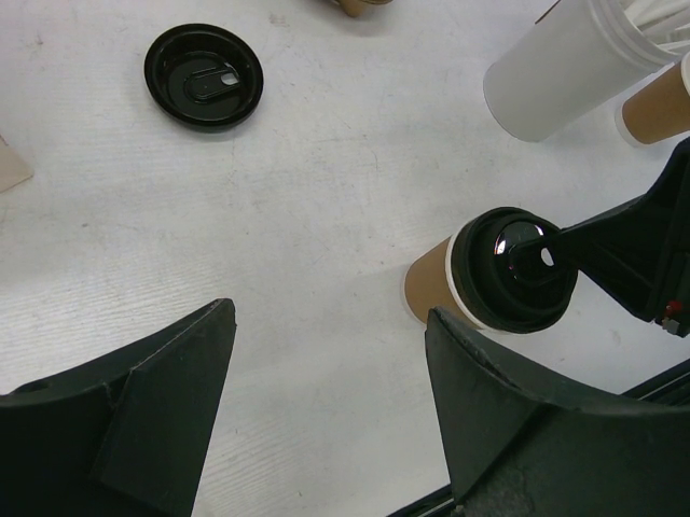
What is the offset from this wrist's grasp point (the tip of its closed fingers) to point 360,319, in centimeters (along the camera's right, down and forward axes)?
(2.0, 3.0, 20.6)

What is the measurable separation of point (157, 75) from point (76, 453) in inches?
12.95

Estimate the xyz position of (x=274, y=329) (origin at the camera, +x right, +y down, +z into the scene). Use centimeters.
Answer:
(-5.3, 5.1, 32.8)

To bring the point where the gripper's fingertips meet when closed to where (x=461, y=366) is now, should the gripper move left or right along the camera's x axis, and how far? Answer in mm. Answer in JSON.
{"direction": "right", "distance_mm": 34}

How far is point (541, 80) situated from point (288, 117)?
249 millimetres

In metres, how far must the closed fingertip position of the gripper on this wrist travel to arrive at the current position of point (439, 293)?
0.176

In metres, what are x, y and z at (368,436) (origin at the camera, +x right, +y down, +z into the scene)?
(0.020, 0.138, 0.335)

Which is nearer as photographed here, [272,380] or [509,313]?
[509,313]

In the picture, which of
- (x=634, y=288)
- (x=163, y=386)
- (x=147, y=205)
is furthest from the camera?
(x=147, y=205)

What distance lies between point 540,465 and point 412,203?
0.352 meters

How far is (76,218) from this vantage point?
29.5 cm

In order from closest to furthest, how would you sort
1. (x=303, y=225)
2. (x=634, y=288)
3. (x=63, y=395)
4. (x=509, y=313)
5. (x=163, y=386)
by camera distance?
(x=63, y=395)
(x=163, y=386)
(x=634, y=288)
(x=509, y=313)
(x=303, y=225)

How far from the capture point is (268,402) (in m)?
0.314

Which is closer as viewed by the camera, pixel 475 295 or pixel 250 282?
pixel 475 295

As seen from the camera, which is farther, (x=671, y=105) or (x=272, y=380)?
(x=671, y=105)

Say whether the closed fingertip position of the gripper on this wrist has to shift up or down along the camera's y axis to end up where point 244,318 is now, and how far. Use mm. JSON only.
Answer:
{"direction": "down", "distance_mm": 25}

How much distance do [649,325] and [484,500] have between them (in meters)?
0.512

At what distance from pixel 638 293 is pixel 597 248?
0.109ft

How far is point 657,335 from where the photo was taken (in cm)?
48.3

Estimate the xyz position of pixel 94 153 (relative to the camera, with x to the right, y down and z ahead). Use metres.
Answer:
(-0.182, -0.081, 0.308)

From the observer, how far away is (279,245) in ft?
1.129

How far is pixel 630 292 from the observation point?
0.788ft

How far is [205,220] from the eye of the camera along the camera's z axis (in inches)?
12.88

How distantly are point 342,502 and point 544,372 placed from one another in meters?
0.281

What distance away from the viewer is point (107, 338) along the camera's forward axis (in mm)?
285

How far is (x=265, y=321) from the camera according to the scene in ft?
1.071

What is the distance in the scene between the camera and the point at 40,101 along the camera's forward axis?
303mm
